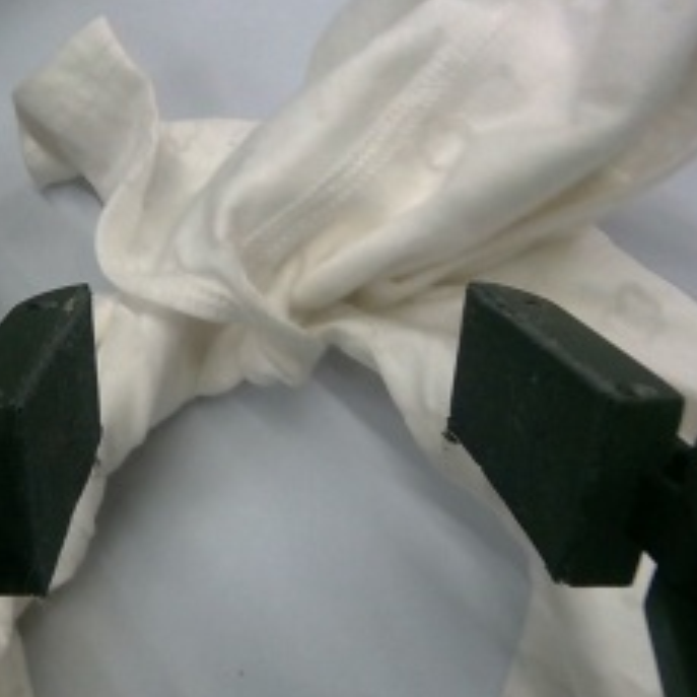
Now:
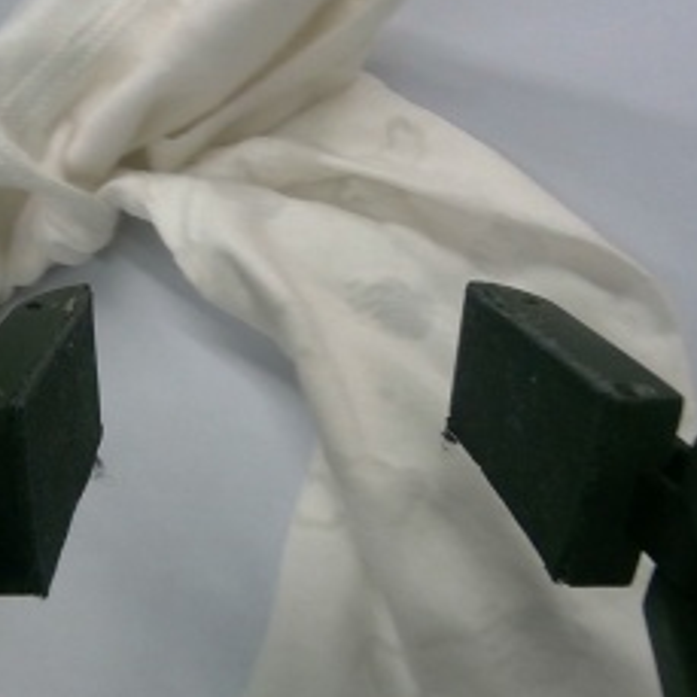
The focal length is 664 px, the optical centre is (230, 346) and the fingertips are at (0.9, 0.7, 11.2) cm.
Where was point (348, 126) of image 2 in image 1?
[572, 283]
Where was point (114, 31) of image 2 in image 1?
[363, 180]
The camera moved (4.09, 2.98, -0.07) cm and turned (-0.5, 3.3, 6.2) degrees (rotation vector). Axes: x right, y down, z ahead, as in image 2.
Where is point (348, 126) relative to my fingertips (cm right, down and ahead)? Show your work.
Same point in image 1: (572, 283)
Lens distortion: small
Corrected for the turn = (572, 283) rotated by (0.5, -3.3, -6.2) degrees = (517, 245)
Shift in x = 517 - 348 = 169 px
Pixels from centre = 517 - 230 = 287 px
Depth = (focal length * move right - pixels from centre * move ahead) / shift = (664 * 4.09 - 287 * (-0.07)) / 169 = (2715.76 - (-20.09)) / 169 = 2735.85 / 169 = 16.2 cm
Right of the camera = (x - centre x) * depth / focal length = (348 - 230) * 16.2 / 664 = 2.9 cm
Down from the camera = (y - centre y) * depth / focal length = (126 - 346) * 16.2 / 664 = -5.4 cm
Offset = (right, down, depth) - fingertips = (2.9, -5.4, 16.2) - (0.9, 0.7, 11.2) = (2.0, -6.1, 5.0) cm
Is that point where the fingertips would close? no
